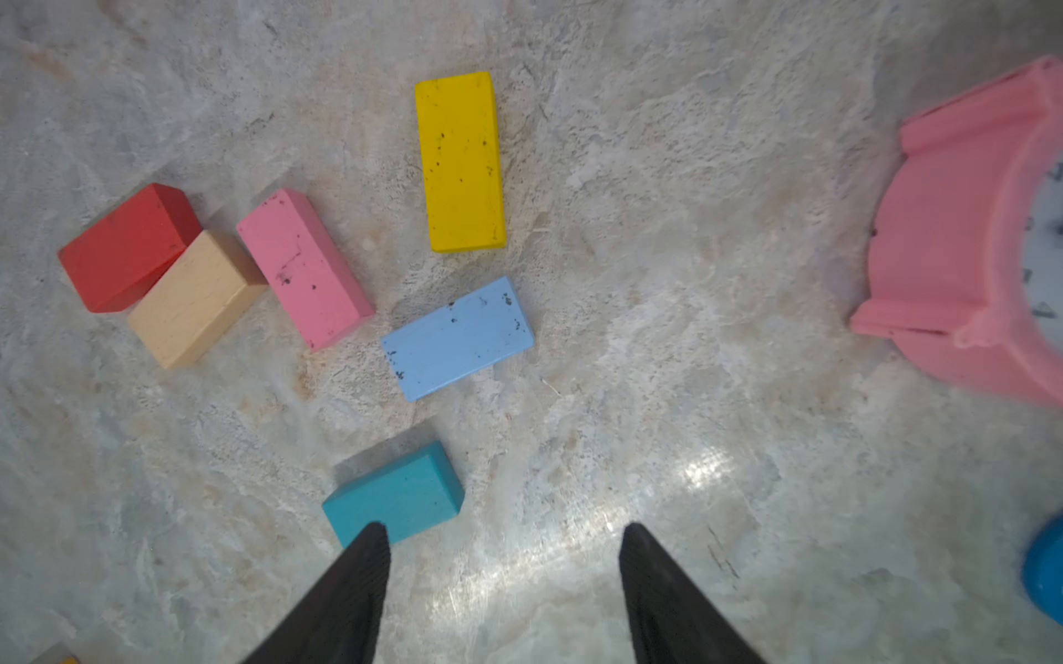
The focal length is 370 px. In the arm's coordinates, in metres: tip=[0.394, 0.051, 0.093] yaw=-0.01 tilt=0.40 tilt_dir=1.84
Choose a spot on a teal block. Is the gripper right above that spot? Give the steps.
Teal block: at (402, 494)
Going straight down, the gripper lands at: (530, 434)
Offset right in the image ≈ -0.057 m
Offset up in the image ≈ -0.024 m
Image right, in the arm's axes = (cos(yaw), sin(yaw)) = (cos(-0.01), sin(-0.01)) = (1.000, -0.010)
Image up, in the arm's axes = (-sin(yaw), cos(yaw)) = (0.010, 1.000)
Move = offset right × image right + offset up × image up = -0.057 × (1.000, -0.010) + (-0.024) × (0.010, 1.000) = (-0.057, -0.023) m
Target = tip + move = (0.394, 0.051) + (-0.057, -0.023) = (0.337, 0.028) m
Distance to move = √((-0.057)² + (-0.023)²) = 0.061 m
Lined up (within 0.02 m)? 0.061 ≥ 0.02, so no
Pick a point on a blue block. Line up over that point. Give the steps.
Blue block: at (458, 340)
Going straight down, the gripper lands at: (530, 434)
Offset right in the image ≈ -0.030 m
Offset up in the image ≈ 0.043 m
Image right, in the arm's axes = (cos(yaw), sin(yaw)) = (cos(-0.01), sin(-0.01)) = (1.000, -0.010)
Image up, in the arm's axes = (-sin(yaw), cos(yaw)) = (0.010, 1.000)
Move = offset right × image right + offset up × image up = -0.030 × (1.000, -0.010) + 0.043 × (0.010, 1.000) = (-0.030, 0.043) m
Target = tip + move = (0.394, 0.051) + (-0.030, 0.043) = (0.364, 0.094) m
Distance to move = √((-0.030)² + 0.043²) = 0.052 m
Lined up to begin with (within 0.02 m)? 0.052 ≥ 0.02, so no
